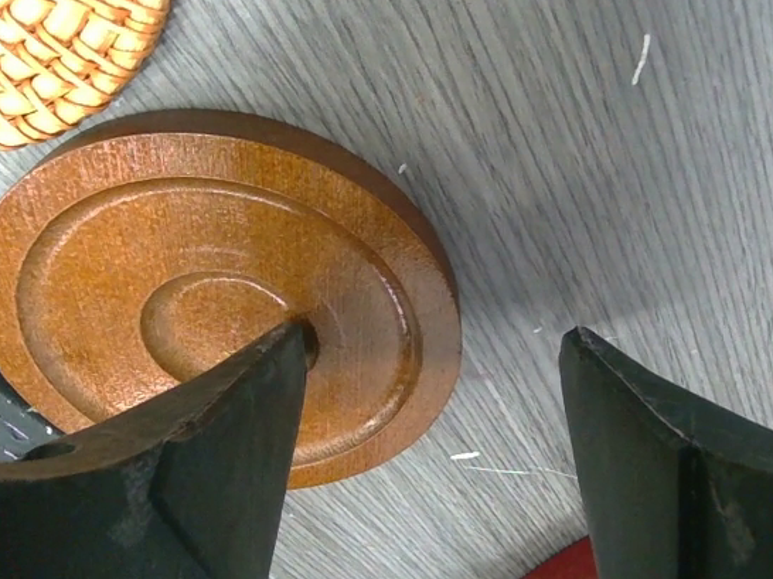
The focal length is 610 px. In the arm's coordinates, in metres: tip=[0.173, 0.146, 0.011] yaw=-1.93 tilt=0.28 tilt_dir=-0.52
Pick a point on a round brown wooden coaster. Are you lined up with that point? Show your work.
Round brown wooden coaster: pixel (198, 227)
Going straight down, the gripper lands at: (431, 337)
Gap right in the image ≈ -0.048 m
Gap up in the image ≈ 0.034 m
Image right, in the arm's axes = (cos(yaw), sin(yaw)) = (cos(-1.93), sin(-1.93)) = (-0.352, -0.936)
Image up, in the arm's axes = (-sin(yaw), cos(yaw)) = (0.936, -0.352)
Move = gap right × image right + gap up × image up = -0.048 × (-0.352, -0.936) + 0.034 × (0.936, -0.352) = (0.049, 0.033) m
Goal = tip + move = (0.173, 0.146) + (0.049, 0.033) = (0.222, 0.179) m
Distance to move = √(0.049² + 0.033²) = 0.059 m
Lined up (within 0.02 m)? 0.059 ≥ 0.02, so no
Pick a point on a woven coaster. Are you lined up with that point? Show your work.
Woven coaster: pixel (12, 4)
Going straight down, the gripper lands at: (431, 337)
Gap right in the image ≈ -0.072 m
Gap up in the image ≈ 0.077 m
Image right, in the arm's axes = (cos(yaw), sin(yaw)) = (cos(-1.93), sin(-1.93)) = (-0.352, -0.936)
Image up, in the arm's axes = (-sin(yaw), cos(yaw)) = (0.936, -0.352)
Move = gap right × image right + gap up × image up = -0.072 × (-0.352, -0.936) + 0.077 × (0.936, -0.352) = (0.097, 0.040) m
Goal = tip + move = (0.173, 0.146) + (0.097, 0.040) = (0.270, 0.186) m
Distance to move = √(0.097² + 0.040²) = 0.105 m
Lined up (within 0.02 m)? 0.105 ≥ 0.02, so no
